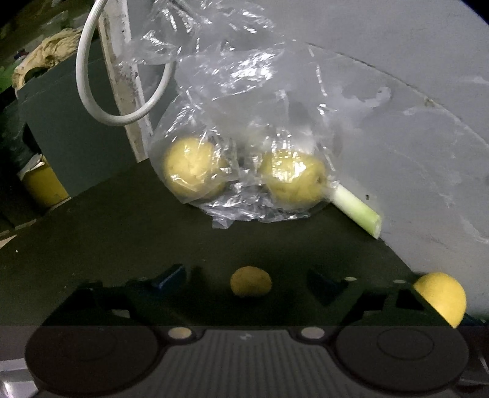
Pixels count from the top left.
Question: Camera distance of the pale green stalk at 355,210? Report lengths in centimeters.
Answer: approximately 20.1 centimeters

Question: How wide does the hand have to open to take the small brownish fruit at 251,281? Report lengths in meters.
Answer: approximately 0.030 meters

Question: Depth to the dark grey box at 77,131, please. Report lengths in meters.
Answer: approximately 0.649 meters

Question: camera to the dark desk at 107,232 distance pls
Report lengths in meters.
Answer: approximately 0.199 meters

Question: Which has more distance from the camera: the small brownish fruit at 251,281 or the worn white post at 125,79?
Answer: the worn white post

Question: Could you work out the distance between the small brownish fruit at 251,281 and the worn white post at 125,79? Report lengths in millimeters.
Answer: approximately 480 millimeters

